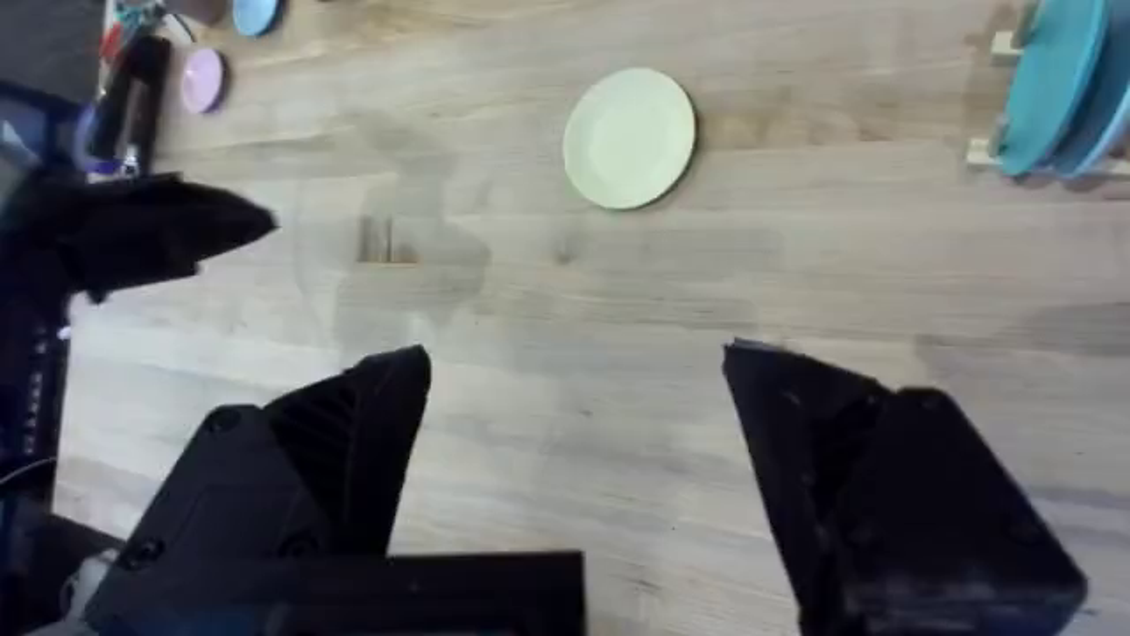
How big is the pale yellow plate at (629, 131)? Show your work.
Real size ≈ 11.4 cm
Edge pixels: (629, 69), (629, 207)
Size in pixels = 207 − 69 = 138 px
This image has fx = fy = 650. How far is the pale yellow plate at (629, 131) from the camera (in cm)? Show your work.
Depth = focal length × real size / size in pixels = 650 × 11.4 / 138 = 53.7 cm
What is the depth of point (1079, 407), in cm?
38.0
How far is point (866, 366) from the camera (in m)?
0.435
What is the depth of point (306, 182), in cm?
71.0
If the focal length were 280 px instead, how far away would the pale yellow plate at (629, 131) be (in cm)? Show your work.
Depth = focal length × real size / size in pixels = 280 × 11.4 / 138 = 23.1 cm
